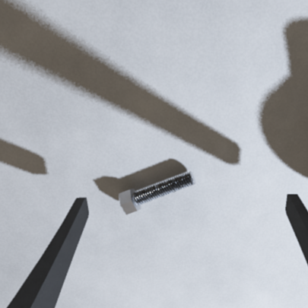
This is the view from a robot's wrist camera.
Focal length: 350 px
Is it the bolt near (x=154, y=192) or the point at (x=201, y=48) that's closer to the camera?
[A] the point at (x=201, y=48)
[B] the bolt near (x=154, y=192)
[A]
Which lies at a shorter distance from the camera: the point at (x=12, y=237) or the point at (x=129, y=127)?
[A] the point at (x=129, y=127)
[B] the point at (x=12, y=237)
[A]
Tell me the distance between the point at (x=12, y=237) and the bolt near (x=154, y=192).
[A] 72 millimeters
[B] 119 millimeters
[A]
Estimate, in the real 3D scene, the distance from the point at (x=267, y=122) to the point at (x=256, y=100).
11 millimeters.
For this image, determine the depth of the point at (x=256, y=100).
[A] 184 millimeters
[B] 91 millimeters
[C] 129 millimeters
[C]
